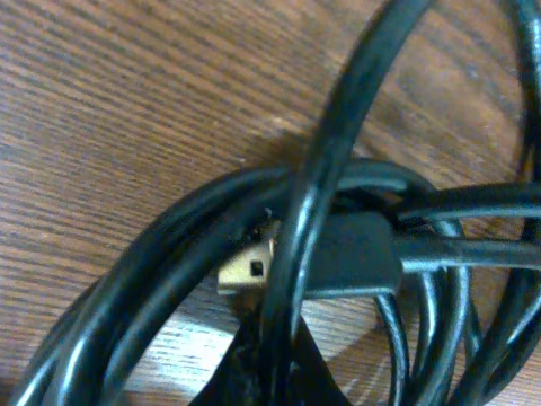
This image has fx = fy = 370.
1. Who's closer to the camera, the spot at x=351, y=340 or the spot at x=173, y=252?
That would be the spot at x=173, y=252.
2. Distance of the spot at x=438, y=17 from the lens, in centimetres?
9 centimetres, roughly.
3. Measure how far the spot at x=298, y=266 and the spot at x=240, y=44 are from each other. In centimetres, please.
Looks like 5 centimetres.
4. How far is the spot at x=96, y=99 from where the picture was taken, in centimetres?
It's roughly 7 centimetres from the lens.
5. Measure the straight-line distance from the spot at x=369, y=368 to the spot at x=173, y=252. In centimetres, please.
Just about 9 centimetres.
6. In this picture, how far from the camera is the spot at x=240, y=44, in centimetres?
Approximately 8 centimetres.
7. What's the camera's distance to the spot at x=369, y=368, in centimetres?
Maybe 12 centimetres.
